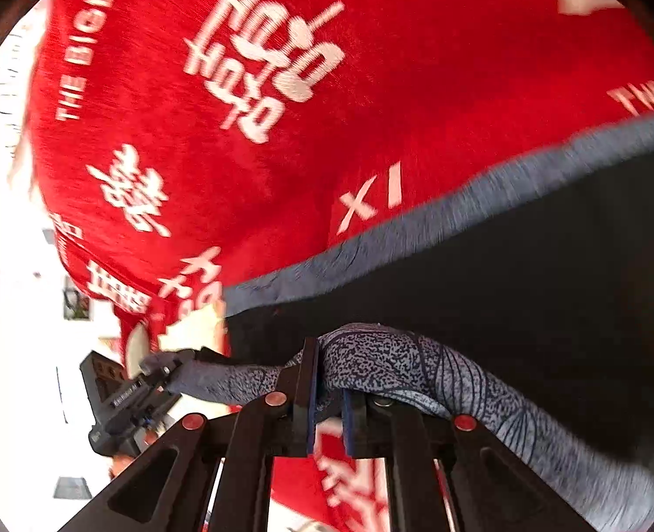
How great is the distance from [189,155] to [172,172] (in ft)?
0.190

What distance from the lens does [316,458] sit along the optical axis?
0.253m

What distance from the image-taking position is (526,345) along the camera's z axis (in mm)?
129

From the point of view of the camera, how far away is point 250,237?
450 mm

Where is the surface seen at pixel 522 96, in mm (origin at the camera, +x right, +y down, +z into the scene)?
(168, -148, 149)

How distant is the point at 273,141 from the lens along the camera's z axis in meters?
0.278

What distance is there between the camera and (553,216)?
12.8 centimetres

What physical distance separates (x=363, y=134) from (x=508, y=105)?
0.156m

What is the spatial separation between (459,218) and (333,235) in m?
0.162

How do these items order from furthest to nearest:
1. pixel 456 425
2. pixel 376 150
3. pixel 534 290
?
pixel 376 150
pixel 534 290
pixel 456 425

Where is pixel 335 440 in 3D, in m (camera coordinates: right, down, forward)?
(0.009, 0.182, 0.239)

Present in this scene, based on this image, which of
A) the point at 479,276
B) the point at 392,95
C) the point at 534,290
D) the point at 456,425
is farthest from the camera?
the point at 392,95

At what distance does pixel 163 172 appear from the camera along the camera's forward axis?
34.0 centimetres

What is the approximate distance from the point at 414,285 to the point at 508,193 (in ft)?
0.334

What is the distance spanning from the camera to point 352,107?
22.8cm

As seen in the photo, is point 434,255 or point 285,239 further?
point 285,239

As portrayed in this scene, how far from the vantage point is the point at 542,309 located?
12.5 cm

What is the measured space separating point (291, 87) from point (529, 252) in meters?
0.244

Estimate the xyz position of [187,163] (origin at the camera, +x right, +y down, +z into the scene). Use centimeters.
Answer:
(-19.6, -14.6, 32.3)

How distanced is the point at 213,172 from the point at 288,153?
11.9 cm

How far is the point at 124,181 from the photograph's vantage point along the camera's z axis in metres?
0.362

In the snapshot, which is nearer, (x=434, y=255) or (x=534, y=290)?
(x=534, y=290)

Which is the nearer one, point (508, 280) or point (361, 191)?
point (508, 280)
